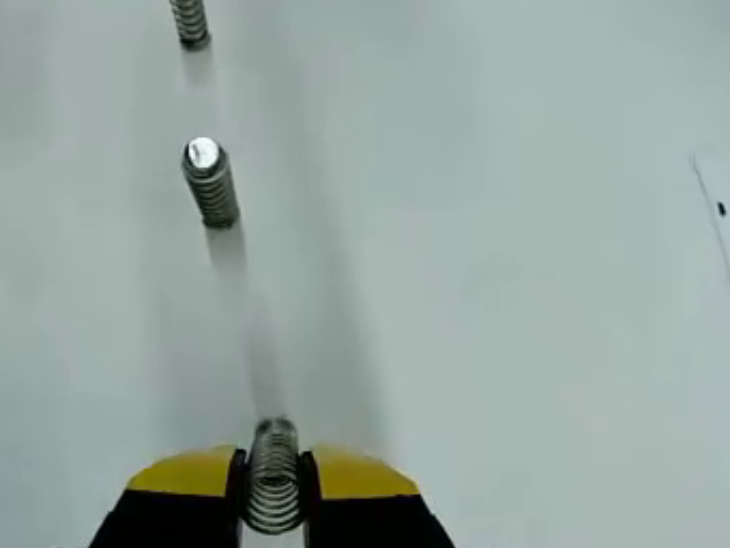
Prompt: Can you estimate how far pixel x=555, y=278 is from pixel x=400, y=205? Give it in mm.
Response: 86 millimetres.

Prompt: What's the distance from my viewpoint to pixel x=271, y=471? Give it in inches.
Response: 4.2 inches.

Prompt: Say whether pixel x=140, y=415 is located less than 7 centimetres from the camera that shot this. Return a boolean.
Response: False

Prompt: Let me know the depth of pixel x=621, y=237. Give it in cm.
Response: 22.8 centimetres.

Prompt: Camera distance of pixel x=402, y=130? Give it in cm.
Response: 21.3 centimetres.

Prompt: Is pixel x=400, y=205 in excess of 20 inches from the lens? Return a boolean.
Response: False

